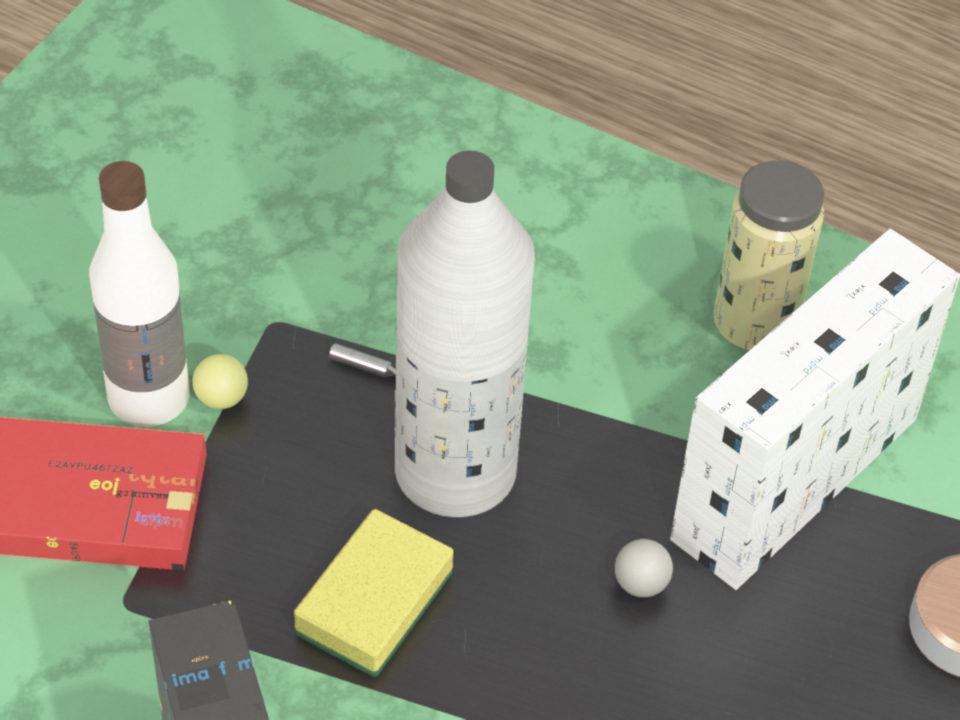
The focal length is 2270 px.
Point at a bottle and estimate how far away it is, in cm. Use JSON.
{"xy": [137, 305], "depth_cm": 154.6}
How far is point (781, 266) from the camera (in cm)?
163.5
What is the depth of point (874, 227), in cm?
302.0
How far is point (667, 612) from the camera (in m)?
1.57
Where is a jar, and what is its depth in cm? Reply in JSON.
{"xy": [768, 250], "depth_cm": 162.3}
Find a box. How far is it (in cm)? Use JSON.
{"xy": [810, 407], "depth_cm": 147.4}
